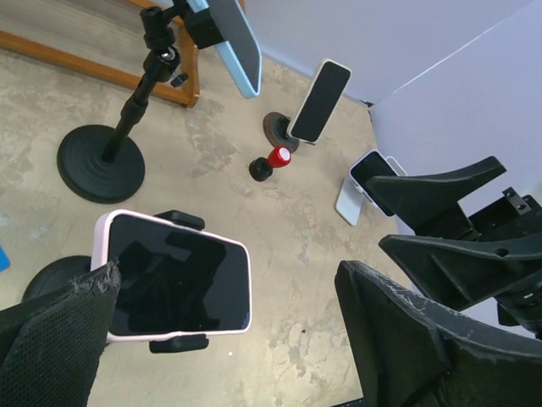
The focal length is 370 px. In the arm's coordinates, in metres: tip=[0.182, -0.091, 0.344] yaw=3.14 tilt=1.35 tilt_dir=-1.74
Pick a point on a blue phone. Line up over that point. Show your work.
Blue phone: pixel (240, 52)
Spot straight below the gripper: (146, 306)
Offset right in the picture ≈ 0.037 m
Offset up in the picture ≈ 0.204 m
Picture right, in the arm's axes = (cos(yaw), sin(yaw)) = (cos(3.14), sin(3.14)) = (-1.000, 0.002)
Picture up, in the arm's axes = (-sin(yaw), cos(yaw)) = (-0.002, -1.000)
Move = offset right · picture right + offset up · picture up = 0.037 · (-1.000, 0.002) + 0.204 · (-0.002, -1.000) = (-0.037, -0.204) m
Goal = tip + move = (0.182, -0.091) + (-0.037, -0.204) = (0.145, -0.295) m
Distance to move = √((-0.037)² + (-0.204)²) = 0.207 m
Lined up before moving (within 0.02 m)? 0.207 ≥ 0.02, so no
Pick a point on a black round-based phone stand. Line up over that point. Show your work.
Black round-based phone stand: pixel (105, 181)
Spot straight below the gripper: (146, 306)
Offset right in the picture ≈ 0.009 m, ignoring height (the point only appears left of the landing spot because of the viewpoint)
Offset up in the picture ≈ 0.194 m
Picture right, in the arm's axes = (cos(yaw), sin(yaw)) = (cos(3.14), sin(3.14)) = (-1.000, 0.002)
Picture up, in the arm's axes = (-sin(yaw), cos(yaw)) = (-0.002, -1.000)
Move = offset right · picture right + offset up · picture up = 0.009 · (-1.000, 0.002) + 0.194 · (-0.002, -1.000) = (-0.009, -0.194) m
Goal = tip + move = (0.182, -0.091) + (-0.009, -0.194) = (0.173, -0.285) m
Distance to move = √((-0.009)² + (-0.194)²) = 0.194 m
Lined up before moving (within 0.02 m)? 0.194 ≥ 0.02, so no
